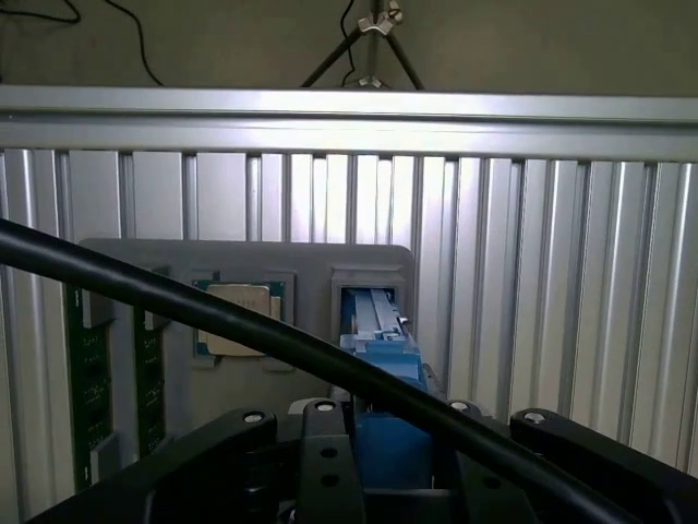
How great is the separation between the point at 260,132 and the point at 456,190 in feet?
0.41

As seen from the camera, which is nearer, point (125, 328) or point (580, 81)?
point (125, 328)

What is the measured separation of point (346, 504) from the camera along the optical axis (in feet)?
0.23

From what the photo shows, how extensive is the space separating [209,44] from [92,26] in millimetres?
303

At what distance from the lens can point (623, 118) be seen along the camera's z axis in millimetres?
254

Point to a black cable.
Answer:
(218,317)

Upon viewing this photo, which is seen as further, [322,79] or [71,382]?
[322,79]

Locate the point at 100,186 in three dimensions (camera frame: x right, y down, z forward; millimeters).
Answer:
(-152, -50, 262)

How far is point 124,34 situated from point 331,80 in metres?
0.56

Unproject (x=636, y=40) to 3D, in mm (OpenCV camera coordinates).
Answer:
(731, -573, 1078)

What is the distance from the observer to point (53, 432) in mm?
281

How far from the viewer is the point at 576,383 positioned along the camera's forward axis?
0.27m

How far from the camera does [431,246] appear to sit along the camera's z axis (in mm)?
264

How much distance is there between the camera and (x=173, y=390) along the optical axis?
0.877 ft

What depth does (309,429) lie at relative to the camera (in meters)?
0.10

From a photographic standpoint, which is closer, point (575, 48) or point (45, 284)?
point (45, 284)

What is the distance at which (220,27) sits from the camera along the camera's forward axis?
1.07 metres

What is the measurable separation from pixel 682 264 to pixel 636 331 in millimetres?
50
